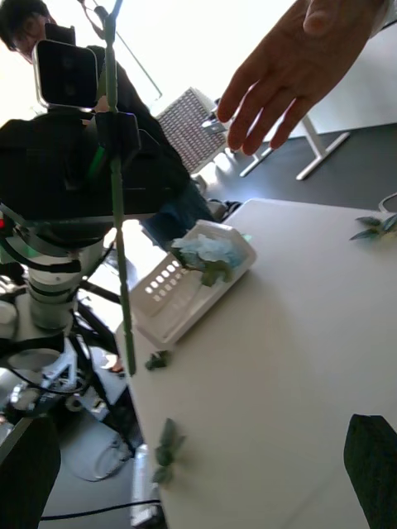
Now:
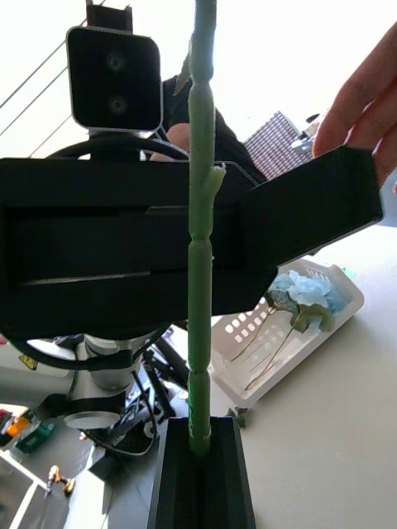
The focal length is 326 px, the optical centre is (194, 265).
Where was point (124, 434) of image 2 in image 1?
[45, 412]
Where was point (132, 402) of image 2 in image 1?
[54, 378]
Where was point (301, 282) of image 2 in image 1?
[207, 243]
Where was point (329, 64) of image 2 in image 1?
[235, 49]
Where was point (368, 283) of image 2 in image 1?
[260, 244]
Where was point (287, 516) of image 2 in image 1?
[199, 416]
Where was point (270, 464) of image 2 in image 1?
[185, 386]
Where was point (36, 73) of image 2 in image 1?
out of view
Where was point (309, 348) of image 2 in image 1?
[215, 297]
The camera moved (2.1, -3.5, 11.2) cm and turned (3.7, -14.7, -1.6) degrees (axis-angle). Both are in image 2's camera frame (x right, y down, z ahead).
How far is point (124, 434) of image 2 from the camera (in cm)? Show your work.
Same point in image 1: (45, 412)
Lens distortion: small
Without the rotation = (45, 412) rotated by (-3.7, 14.7, 1.6) degrees = (130, 422)
Disparity in y = 422 - 434 = -12 px
Pixels from centre = 422 - 265 = 157 px
Depth = (focal length * move down - pixels from centre * move ahead) / disparity = (326 * (-3.5) - 157 * 11.2) / (-12) = (-1141 - 1758.4) / (-12) = -2899.4 / (-12) = 241.6 cm
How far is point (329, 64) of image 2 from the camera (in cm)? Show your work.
Same point in image 1: (235, 49)
Lens distortion: too large to triangulate
Depth ≈ 281.1 cm
